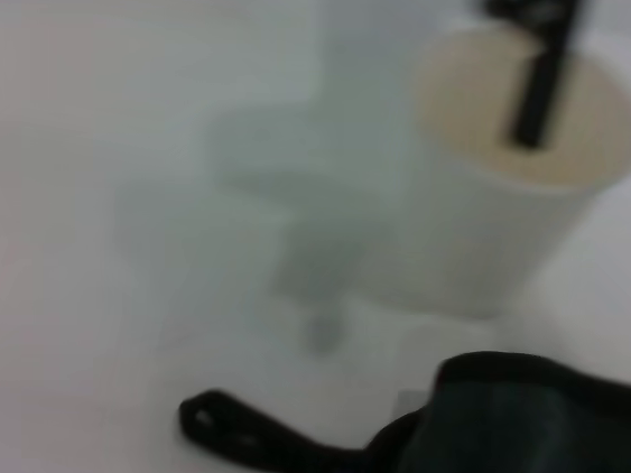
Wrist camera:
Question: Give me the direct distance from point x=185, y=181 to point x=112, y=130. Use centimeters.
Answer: 4.1 centimeters.

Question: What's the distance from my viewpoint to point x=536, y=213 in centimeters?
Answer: 18.9 centimeters.

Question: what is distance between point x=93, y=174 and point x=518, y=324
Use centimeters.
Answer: 16.9 centimeters.

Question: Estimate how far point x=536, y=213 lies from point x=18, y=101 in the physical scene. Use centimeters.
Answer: 21.5 centimeters.

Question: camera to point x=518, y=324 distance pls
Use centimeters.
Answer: 24.3 centimeters.

